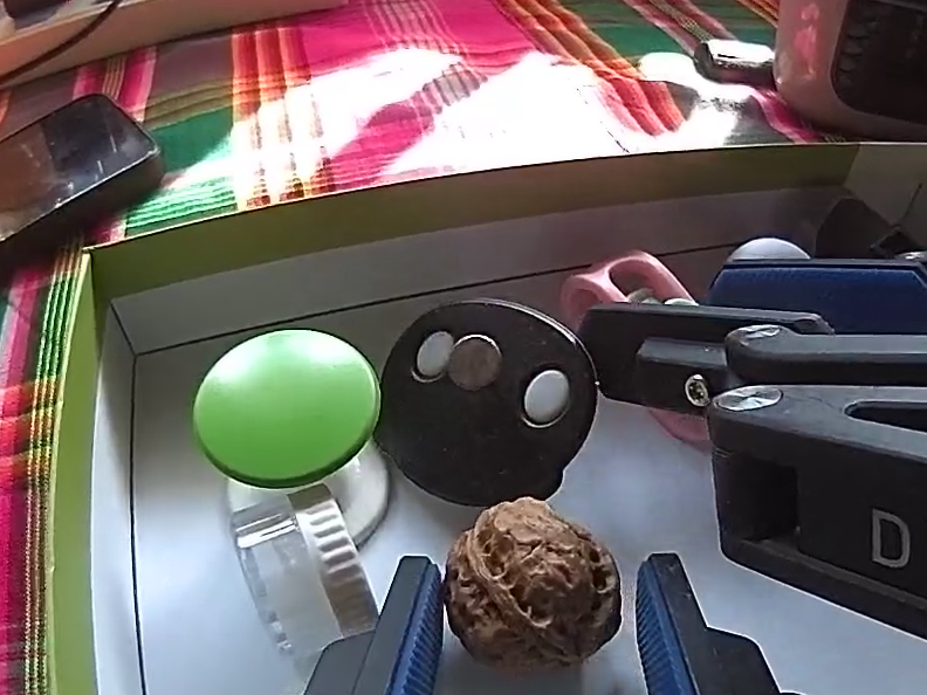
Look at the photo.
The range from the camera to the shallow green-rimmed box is 5 inches.
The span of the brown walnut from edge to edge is 1 inch.
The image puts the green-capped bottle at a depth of 5 inches.
